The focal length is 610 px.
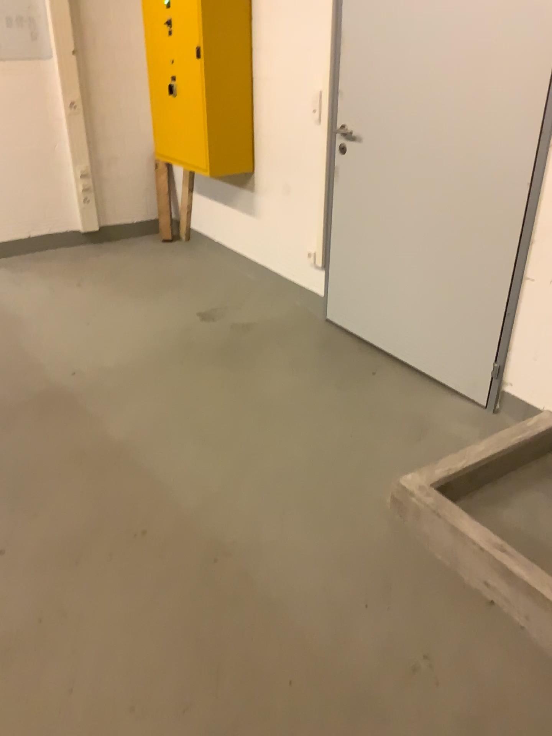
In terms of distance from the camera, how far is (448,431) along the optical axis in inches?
99.4

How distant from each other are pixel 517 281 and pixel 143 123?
3.34 metres

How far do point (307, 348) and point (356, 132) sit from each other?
1.08m

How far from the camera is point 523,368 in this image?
2441 mm

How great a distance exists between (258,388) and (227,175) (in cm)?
153

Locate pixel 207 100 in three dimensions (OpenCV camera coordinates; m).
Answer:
(-0.39, -1.47, 3.47)

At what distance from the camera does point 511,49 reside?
208 cm

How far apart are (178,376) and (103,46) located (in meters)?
2.70

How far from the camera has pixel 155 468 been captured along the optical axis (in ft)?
7.55

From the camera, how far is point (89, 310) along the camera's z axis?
12.0 ft

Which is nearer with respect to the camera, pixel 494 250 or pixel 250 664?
pixel 250 664

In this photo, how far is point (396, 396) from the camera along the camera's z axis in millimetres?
2770

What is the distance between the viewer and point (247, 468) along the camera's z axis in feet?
7.52

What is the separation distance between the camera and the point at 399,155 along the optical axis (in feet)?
8.71

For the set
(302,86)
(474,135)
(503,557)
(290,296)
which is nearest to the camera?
(503,557)

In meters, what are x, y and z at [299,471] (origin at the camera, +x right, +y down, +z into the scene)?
(0.09, 0.42, 2.28)

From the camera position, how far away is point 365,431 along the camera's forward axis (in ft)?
8.27

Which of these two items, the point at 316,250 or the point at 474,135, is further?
the point at 316,250

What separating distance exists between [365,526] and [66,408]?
142 centimetres

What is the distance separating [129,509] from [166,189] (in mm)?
3117

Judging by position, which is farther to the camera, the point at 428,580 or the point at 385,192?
the point at 385,192

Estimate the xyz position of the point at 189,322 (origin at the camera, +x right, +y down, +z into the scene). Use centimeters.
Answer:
(-49, -22, 349)

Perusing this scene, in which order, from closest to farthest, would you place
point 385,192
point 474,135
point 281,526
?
1. point 281,526
2. point 474,135
3. point 385,192
